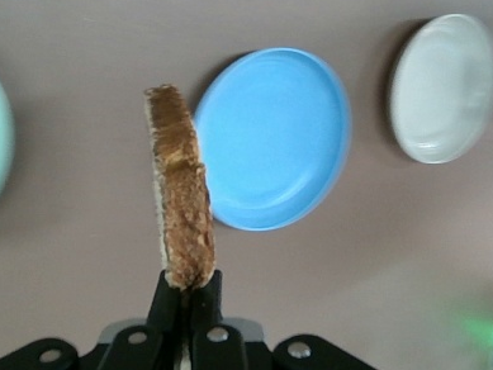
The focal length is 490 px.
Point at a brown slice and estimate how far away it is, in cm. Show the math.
Pixel: (183, 195)
Edges: (155, 189), (206, 184)
Span in pixels = sqrt((206 - 155)^2 + (189 - 184)^2) = 51 px
Real span ≈ 1.6 cm
Distance from the camera = focal length * real span / span in pixels = 490 * 1.6 / 51 = 15.4 cm
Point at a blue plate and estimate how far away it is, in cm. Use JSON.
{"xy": [273, 117], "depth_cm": 54.0}
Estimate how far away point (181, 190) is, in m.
0.147
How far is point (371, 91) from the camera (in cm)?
61.7
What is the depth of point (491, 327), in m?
0.876
